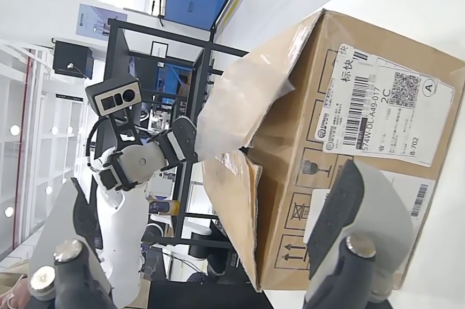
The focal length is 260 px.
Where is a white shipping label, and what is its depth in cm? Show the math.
Pixel: (381, 110)
Edge pixels: (368, 156), (399, 65)
Size in the image = sqrt((399 - 368)**2 + (156 - 65)**2) = 96 px
True size ~ 8.3 cm
Depth = focal length * true size / size in the image = 260 * 8.3 / 96 = 22.5 cm
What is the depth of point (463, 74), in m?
0.229
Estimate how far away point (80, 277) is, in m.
0.070
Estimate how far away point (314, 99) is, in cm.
20.4
